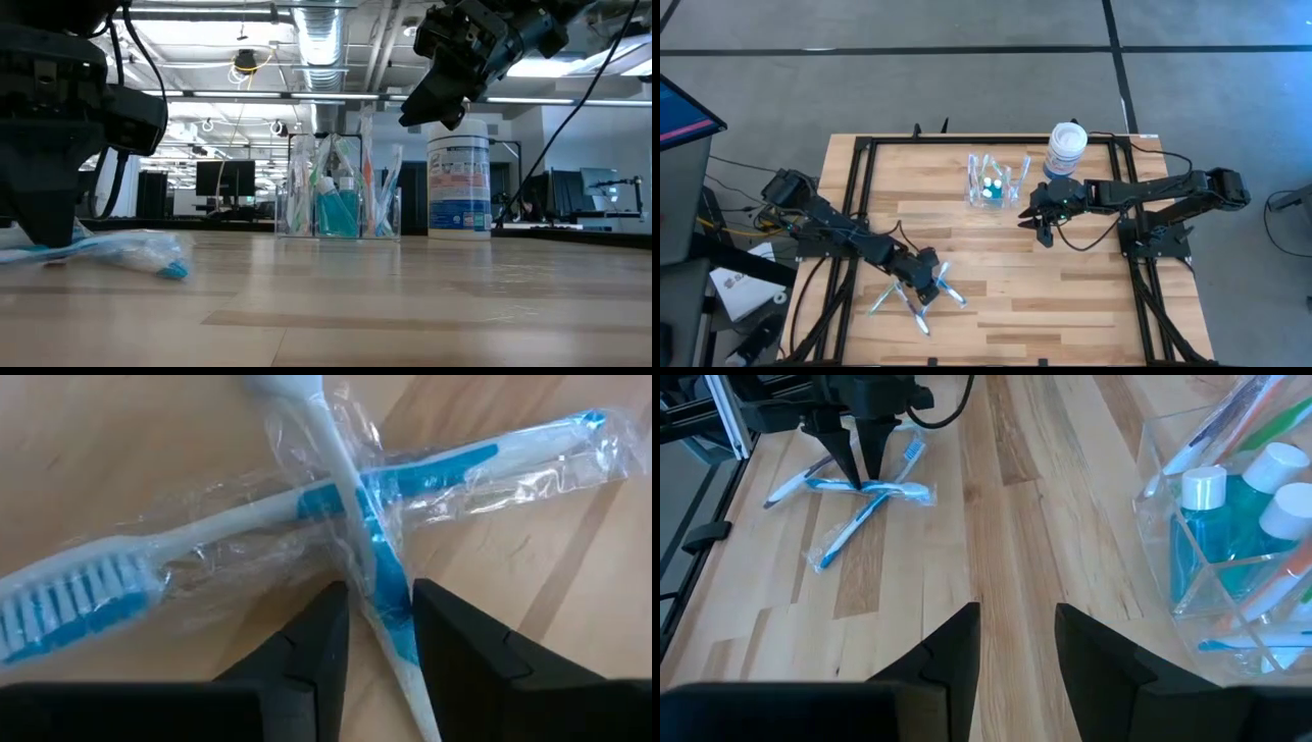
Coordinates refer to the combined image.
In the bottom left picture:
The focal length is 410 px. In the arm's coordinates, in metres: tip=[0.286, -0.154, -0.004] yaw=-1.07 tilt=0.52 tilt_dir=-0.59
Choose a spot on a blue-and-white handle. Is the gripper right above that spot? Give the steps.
Blue-and-white handle: at (382, 572)
Spot straight below the gripper: (383, 590)
Gap right in the picture ≈ -0.002 m
Gap up in the picture ≈ 0.006 m
Picture right, in the arm's axes = (cos(yaw), sin(yaw)) = (cos(-1.07), sin(-1.07)) = (0.480, -0.877)
Picture up, in the arm's axes = (-sin(yaw), cos(yaw)) = (0.877, 0.480)
Move = gap right * picture right + gap up * picture up = -0.002 * (0.480, -0.877) + 0.006 * (0.877, 0.480) = (0.004, 0.005) m
Goal = tip + move = (0.286, -0.154) + (0.004, 0.005) = (0.290, -0.149) m
Length of the move = sqrt(0.004^2 + 0.005^2) = 0.006 m
Lined up (within 0.02 m)? 0.006 < 0.02, so yes
